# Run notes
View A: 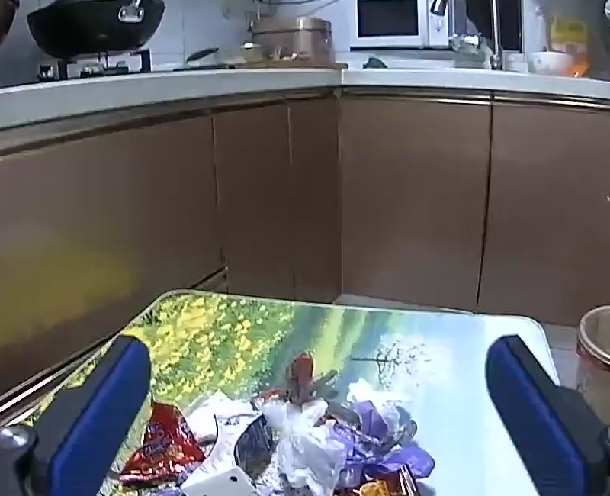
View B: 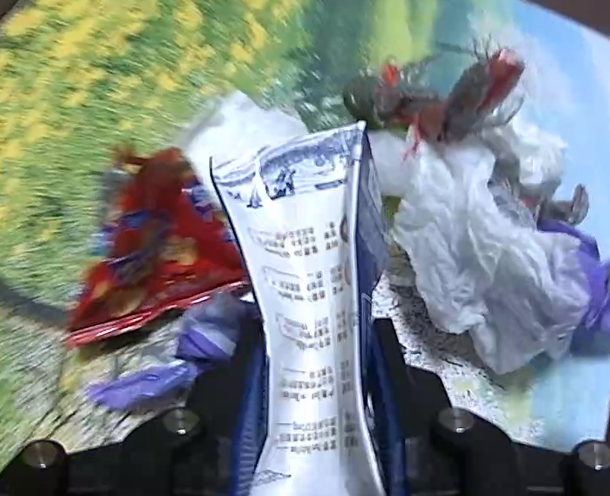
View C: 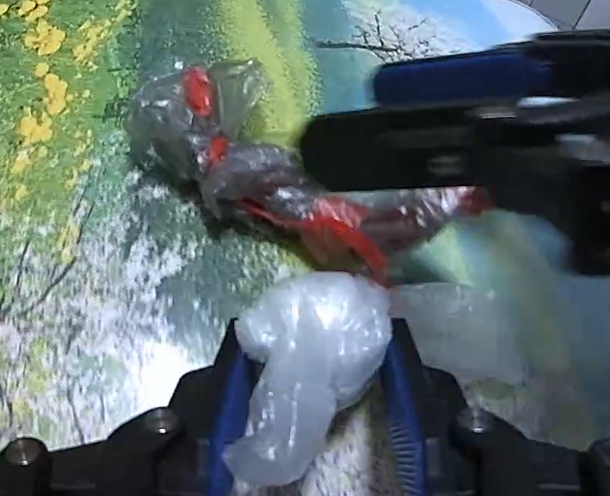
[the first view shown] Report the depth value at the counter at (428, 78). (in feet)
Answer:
~3.9 ft
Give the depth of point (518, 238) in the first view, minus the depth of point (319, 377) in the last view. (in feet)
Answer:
3.7 ft
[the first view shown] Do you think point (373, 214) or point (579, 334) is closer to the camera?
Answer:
point (579, 334)
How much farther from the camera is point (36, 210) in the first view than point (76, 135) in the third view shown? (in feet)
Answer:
1.2 ft
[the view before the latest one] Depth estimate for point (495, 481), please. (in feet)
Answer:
~0.2 ft
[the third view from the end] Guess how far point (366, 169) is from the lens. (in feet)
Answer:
~4.5 ft
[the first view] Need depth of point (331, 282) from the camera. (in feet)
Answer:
~4.8 ft
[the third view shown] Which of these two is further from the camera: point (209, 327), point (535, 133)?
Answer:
point (209, 327)
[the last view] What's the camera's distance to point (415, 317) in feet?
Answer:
~0.5 ft
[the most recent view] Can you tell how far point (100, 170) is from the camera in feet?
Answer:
~0.5 ft
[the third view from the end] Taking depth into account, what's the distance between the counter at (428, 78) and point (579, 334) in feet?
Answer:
~2.5 ft
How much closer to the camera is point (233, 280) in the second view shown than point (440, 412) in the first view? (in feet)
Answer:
0.8 ft
